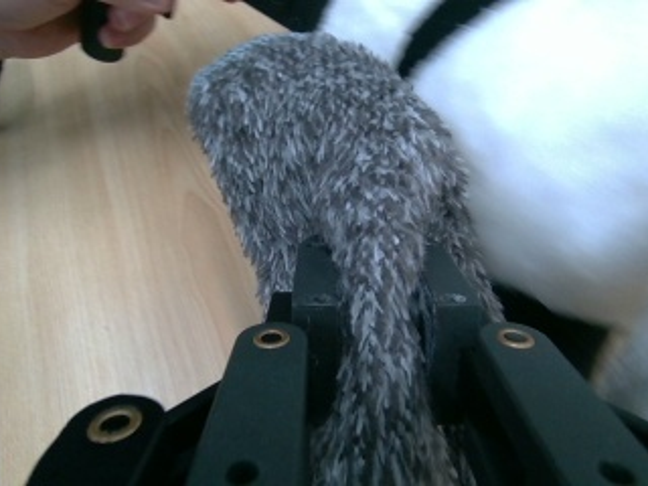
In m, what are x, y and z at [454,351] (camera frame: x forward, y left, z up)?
(0.078, -0.023, -0.019)

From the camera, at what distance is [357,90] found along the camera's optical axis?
107 mm

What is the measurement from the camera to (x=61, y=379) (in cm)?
21.7

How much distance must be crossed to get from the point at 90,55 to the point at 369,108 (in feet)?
0.681

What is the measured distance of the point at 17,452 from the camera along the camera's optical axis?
0.666ft

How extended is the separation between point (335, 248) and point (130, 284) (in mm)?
180

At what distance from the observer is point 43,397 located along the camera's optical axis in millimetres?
214

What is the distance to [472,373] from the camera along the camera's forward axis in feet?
0.244

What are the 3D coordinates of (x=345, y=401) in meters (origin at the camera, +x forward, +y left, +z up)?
(0.077, -0.004, -0.028)

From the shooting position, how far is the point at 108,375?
21.3cm

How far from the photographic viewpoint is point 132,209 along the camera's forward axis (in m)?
0.260

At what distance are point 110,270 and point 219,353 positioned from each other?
8.5 centimetres

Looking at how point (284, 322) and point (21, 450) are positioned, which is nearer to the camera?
point (284, 322)

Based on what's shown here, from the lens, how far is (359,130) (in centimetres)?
9.8

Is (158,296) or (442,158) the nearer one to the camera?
(442,158)

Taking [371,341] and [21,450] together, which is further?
[21,450]

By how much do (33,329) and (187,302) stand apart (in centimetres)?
8.7

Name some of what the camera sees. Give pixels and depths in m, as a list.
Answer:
- grey sock (349, 193): 0.092 m
